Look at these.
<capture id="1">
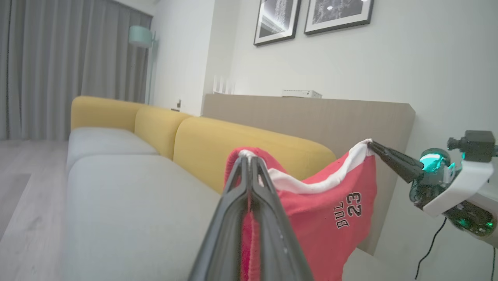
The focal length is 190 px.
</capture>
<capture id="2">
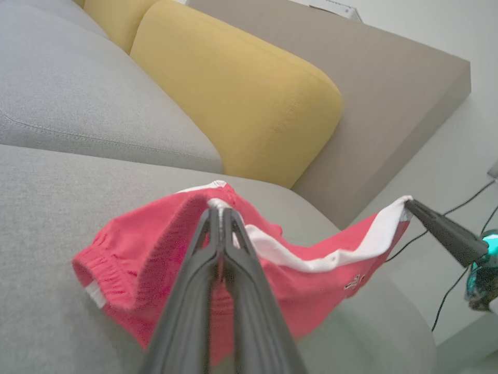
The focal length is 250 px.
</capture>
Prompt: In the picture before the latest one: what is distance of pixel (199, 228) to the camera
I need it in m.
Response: Roughly 0.615 m

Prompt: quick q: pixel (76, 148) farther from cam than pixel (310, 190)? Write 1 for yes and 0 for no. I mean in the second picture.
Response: 0

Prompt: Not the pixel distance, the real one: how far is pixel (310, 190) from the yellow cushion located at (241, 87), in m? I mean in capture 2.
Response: Roughly 0.441 m

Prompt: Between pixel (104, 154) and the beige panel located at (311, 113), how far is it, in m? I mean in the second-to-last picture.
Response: Roughly 1.291 m

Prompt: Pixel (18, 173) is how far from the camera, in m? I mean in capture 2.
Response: Roughly 0.239 m

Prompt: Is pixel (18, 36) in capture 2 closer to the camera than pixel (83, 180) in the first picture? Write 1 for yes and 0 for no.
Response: 1

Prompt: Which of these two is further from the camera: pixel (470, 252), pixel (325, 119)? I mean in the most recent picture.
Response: Pixel (325, 119)

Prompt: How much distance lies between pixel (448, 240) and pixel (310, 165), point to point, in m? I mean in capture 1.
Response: Roughly 0.726 m

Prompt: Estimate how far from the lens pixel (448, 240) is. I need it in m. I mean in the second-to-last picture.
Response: Roughly 0.771 m

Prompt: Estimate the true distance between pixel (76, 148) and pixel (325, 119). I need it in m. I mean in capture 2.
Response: Roughly 0.676 m

